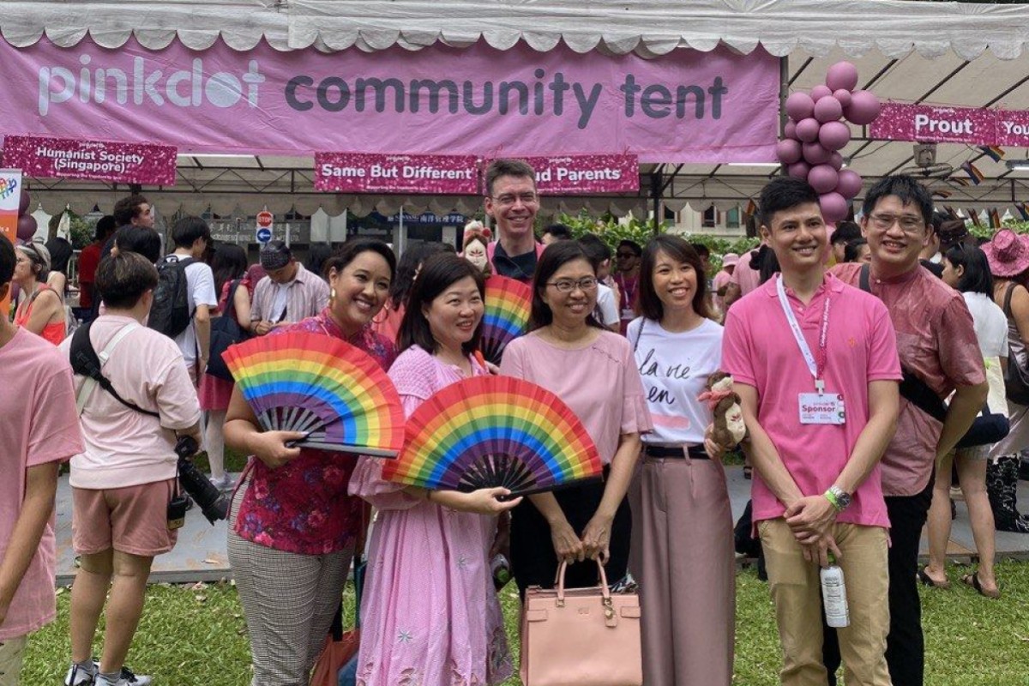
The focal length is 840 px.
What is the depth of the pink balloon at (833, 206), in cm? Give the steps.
Endpoints: (830, 192), (839, 222)
Actual span ≈ 23.8 cm
Span in the image = √((839 - 830)² + (222 - 192)²) = 31 px
Depth = focal length × actual span / span in the image = 840 × 23.8 / 31 = 644.9 cm
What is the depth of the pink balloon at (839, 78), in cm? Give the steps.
Endpoints: (825, 76), (858, 76)
Actual span ≈ 25.8 cm
Span in the image = 858 - 825 = 33 px
Depth = focal length × actual span / span in the image = 840 × 25.8 / 33 = 656.7 cm
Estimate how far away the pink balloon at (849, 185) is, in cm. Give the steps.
Endpoints: (849, 168), (849, 199)
Actual span ≈ 24.0 cm
Span in the image = 199 - 168 = 31 px
Depth = focal length × actual span / span in the image = 840 × 24.0 / 31 = 650.3 cm
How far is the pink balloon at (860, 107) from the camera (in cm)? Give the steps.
Endpoints: (845, 111), (880, 110)
Actual span ≈ 27.3 cm
Span in the image = √((880 - 845)² + (111 - 110)²) = 35 px
Depth = focal length × actual span / span in the image = 840 × 27.3 / 35 = 655.2 cm
